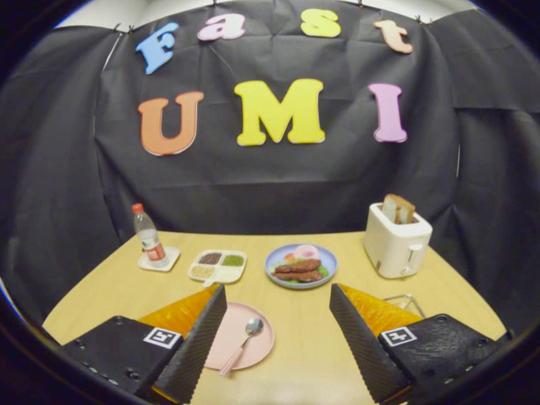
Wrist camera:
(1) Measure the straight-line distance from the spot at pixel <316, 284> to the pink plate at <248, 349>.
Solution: 9.6 inches
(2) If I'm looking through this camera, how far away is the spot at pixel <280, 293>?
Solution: 18.3 inches
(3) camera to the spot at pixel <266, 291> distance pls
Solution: 18.6 inches
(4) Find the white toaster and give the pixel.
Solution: <396, 239>
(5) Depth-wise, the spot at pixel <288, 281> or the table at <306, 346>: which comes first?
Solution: The table at <306, 346>
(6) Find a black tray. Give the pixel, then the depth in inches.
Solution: Can't see any black tray
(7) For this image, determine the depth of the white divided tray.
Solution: 22.3 inches
